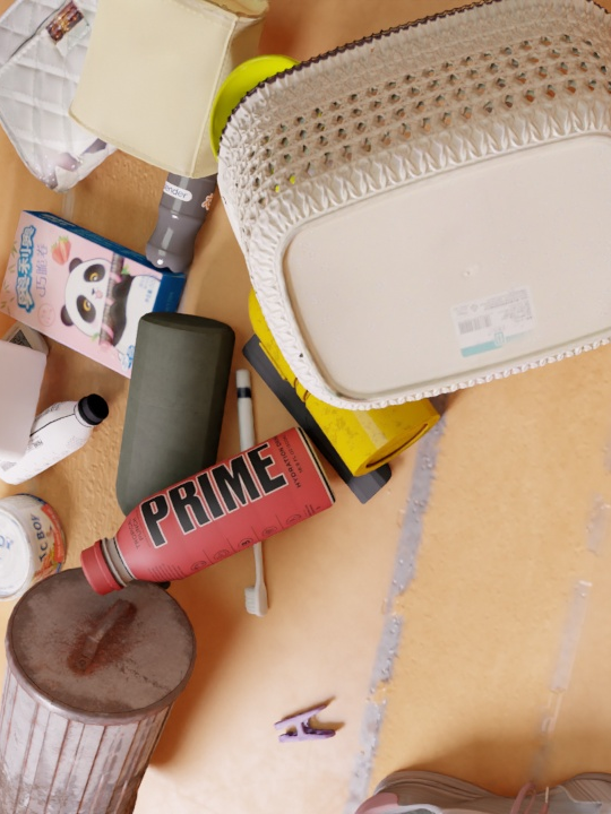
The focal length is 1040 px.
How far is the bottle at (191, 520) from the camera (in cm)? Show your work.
Opposite edges: (85, 576), (318, 462)
Physical size across the view ≈ 18.0 cm
Size in pixels = √((318 - 85)² + (576 - 462)²) = 259 px
Distance from the camera = focal length · physical size / size in pixels = 1040 · 18.0 / 259 = 72.3 cm
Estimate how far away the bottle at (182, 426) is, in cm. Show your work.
Opposite edges: (161, 312), (130, 513)
Physical size across the view ≈ 15.2 cm
Size in pixels = √((161 - 130)² + (513 - 312)²) = 203 px
Distance from the camera = focal length · physical size / size in pixels = 1040 · 15.2 / 203 = 77.9 cm
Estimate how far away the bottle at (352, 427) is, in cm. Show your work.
Opposite edges: (250, 291), (378, 467)
Physical size across the view ≈ 14.7 cm
Size in pixels = √((378 - 250)² + (467 - 291)²) = 218 px
Distance from the camera = focal length · physical size / size in pixels = 1040 · 14.7 / 218 = 70.1 cm
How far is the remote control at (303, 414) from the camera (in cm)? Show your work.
Opposite edges: (251, 337), (379, 491)
Physical size across the view ≈ 14.3 cm
Size in pixels = √((379 - 251)² + (491 - 337)²) = 200 px
Distance from the camera = focal length · physical size / size in pixels = 1040 · 14.3 / 200 = 74.4 cm
